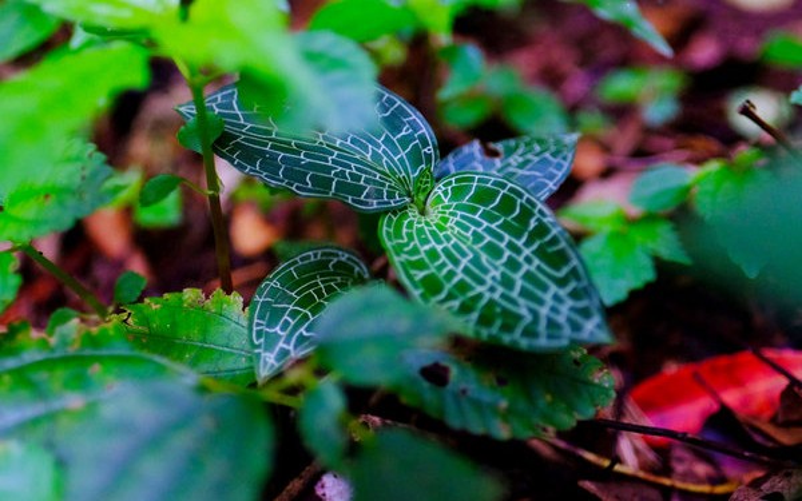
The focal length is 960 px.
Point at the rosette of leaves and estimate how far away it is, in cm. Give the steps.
Pixel: (423, 226)
Endpoints: (178, 110), (595, 290)
Span in the image = sqrt((595 - 178)**2 + (290 - 110)**2) = 454 px
True span ~ 8.8 cm
Depth = focal length * true span / span in the image = 960 * 8.8 / 454 = 18.6 cm
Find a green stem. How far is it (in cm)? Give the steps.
Pixel: (211, 187)
Endpoints: (190, 75), (230, 291)
Span in the image = sqrt((230 - 190)**2 + (291 - 75)**2) = 220 px
True span ~ 4.8 cm
Depth = focal length * true span / span in the image = 960 * 4.8 / 220 = 20.9 cm
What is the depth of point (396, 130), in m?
0.21
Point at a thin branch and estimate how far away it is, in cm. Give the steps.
Pixel: (695, 442)
Endpoints: (588, 421), (797, 464)
Span in the image = sqrt((797 - 588)**2 + (464 - 421)**2) = 213 px
True span ~ 4.4 cm
Depth = focal length * true span / span in the image = 960 * 4.4 / 213 = 19.8 cm
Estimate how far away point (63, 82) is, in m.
0.16
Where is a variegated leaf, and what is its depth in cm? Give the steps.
Pixel: (330, 152)
Endpoints: (178, 110), (432, 163)
Span in the image = sqrt((432 - 178)**2 + (163 - 110)**2) = 259 px
True span ~ 5.4 cm
Depth = focal length * true span / span in the image = 960 * 5.4 / 259 = 20.0 cm
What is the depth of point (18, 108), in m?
0.15
